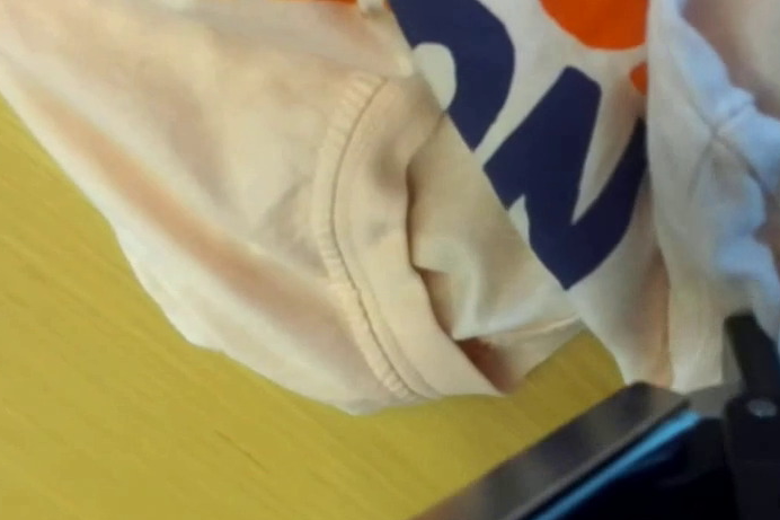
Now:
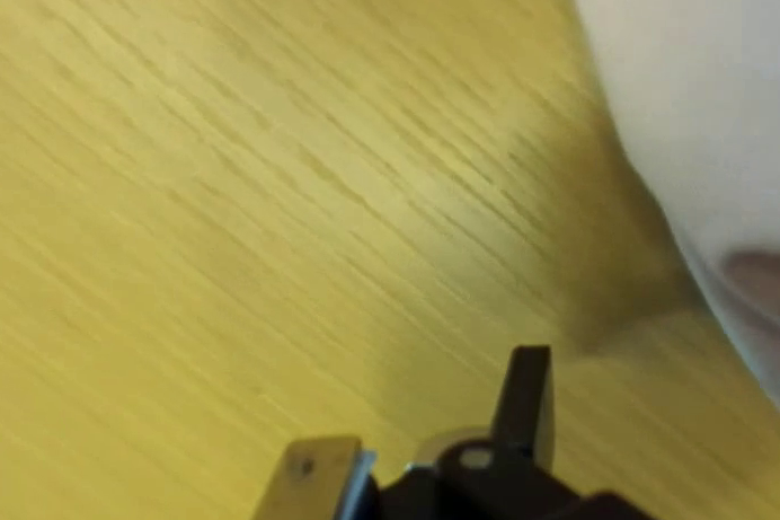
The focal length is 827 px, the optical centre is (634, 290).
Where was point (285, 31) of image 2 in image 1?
out of view
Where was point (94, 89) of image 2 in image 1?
out of view
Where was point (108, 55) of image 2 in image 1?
out of view
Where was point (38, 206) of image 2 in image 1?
out of view
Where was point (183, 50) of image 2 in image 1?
out of view
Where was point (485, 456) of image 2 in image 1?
on the gripper
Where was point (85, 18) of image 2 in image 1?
out of view
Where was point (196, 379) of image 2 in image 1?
out of view
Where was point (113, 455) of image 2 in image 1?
out of view
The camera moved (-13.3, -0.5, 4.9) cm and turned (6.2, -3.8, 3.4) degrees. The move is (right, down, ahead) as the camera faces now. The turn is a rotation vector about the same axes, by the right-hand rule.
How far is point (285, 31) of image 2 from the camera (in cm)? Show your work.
Same point in image 1: out of view, so can't triangulate
Depth by eye ≈ 16.3 cm
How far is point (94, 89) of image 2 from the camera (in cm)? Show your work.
Same point in image 1: out of view, so can't triangulate
Depth by eye ≈ 17.3 cm
